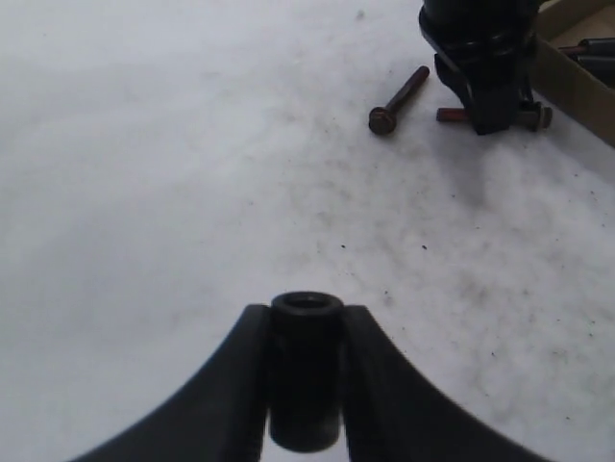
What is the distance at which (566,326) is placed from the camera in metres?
0.26

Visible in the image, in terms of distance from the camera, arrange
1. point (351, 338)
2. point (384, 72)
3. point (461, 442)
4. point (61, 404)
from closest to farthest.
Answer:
point (461, 442)
point (351, 338)
point (61, 404)
point (384, 72)

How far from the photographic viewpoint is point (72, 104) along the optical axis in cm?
33.7

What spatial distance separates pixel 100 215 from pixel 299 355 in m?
0.23

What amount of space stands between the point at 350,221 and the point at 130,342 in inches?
5.55

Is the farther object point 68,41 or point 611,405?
point 68,41

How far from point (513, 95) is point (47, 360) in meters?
0.29

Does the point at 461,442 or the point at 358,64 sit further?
the point at 358,64

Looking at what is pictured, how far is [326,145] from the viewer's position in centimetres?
32.1

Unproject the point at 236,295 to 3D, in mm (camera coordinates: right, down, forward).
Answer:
(-39, 48, 264)

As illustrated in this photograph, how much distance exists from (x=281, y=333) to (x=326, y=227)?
0.603 feet

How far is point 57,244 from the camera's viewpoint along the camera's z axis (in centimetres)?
27.9

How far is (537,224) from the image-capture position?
0.29 m

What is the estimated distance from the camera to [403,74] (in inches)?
14.03

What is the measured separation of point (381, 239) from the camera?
0.28 m

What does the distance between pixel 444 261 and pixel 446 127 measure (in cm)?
10.4

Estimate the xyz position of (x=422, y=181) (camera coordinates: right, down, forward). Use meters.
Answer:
(0.075, -0.019, 0.306)

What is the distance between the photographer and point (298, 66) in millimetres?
359

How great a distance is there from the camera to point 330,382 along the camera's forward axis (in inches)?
4.19

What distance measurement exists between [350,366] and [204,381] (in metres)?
0.03

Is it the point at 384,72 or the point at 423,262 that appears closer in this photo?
the point at 423,262

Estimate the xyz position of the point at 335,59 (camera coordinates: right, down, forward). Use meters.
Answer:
(0.023, -0.117, 0.364)

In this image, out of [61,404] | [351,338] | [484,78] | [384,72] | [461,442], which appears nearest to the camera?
[461,442]
